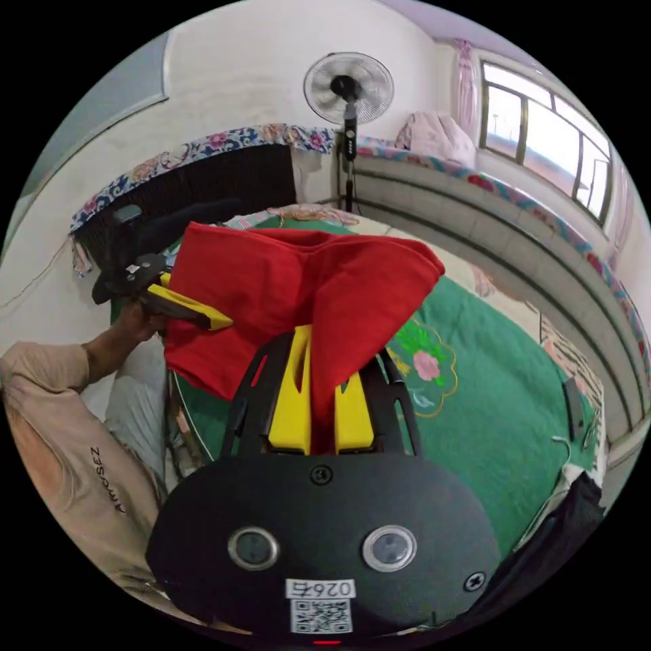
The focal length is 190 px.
(1) The surface at column 383, row 479 or the surface at column 456, row 302, which one's closer?
Solution: The surface at column 383, row 479.
(2) farther from camera: the surface at column 416, row 202 or the surface at column 452, row 344?
Solution: The surface at column 416, row 202.
(3) What's the distance to the surface at column 483, row 343 from the camera position? No need to be exact. Write numbers in words.
Solution: Sixteen inches.
(4) depth of the surface at column 186, row 199
No need to be exact. Write numbers in words.
Solution: Twenty-eight inches.
(5) Range to the surface at column 322, row 199? No need to be exact. Write numbers in words.
Solution: Fifty-seven inches.
